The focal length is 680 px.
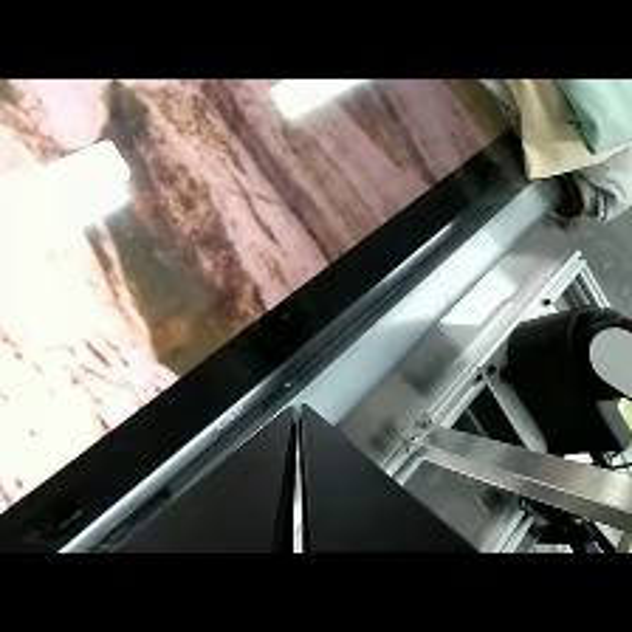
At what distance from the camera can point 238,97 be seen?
0.574 metres

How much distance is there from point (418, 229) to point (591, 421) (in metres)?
0.242

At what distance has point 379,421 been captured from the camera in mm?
591

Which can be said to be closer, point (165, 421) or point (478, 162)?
point (165, 421)

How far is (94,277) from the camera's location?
0.475 metres

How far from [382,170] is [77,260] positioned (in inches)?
12.46

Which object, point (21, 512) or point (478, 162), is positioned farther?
point (478, 162)

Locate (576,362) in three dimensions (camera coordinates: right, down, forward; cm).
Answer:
(25.2, 3.2, 60.4)

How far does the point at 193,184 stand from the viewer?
53.4cm

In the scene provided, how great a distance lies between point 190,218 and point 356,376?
0.631ft

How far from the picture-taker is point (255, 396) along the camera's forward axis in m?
0.544

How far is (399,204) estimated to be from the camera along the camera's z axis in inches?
26.00

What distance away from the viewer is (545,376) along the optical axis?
630 mm

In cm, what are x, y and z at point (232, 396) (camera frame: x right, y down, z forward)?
(-4.9, 5.5, 53.4)

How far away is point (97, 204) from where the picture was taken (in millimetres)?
486

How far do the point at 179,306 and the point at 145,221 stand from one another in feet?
0.223

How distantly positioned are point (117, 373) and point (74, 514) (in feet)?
0.323

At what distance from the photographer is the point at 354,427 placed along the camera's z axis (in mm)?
574

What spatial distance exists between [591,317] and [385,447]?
8.88 inches

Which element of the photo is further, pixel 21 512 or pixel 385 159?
pixel 385 159

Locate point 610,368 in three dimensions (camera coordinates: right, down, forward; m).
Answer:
(0.271, 0.035, 0.582)
